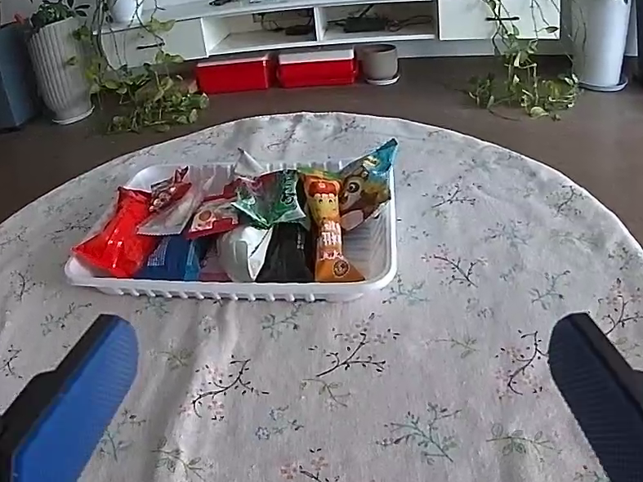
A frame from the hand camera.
the on-screen vertical direction for getting the tray at <378, 255> to the floral cloth at <373, 479> is down
From the camera's view, relative to the tray at <378, 255>, the green packet is on the left.
the floral cloth at <373, 479> is the destination; in depth from the camera, the tray at <378, 255> goes closer
The floral cloth at <373, 479> is placed, relative to the green packet, to the right in this shot.
Sliding the floral cloth at <373, 479> over to the green packet would move it in the image in this vertical direction: up.
